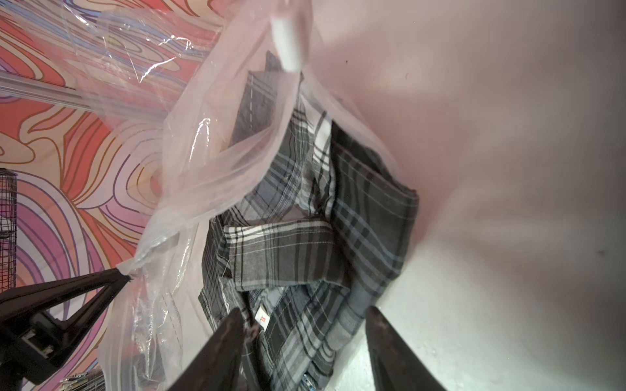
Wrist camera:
Q1. Does the collar at pixel column 284, row 255 lie closer than 100 millimetres to the tips of the claw?
A1. yes

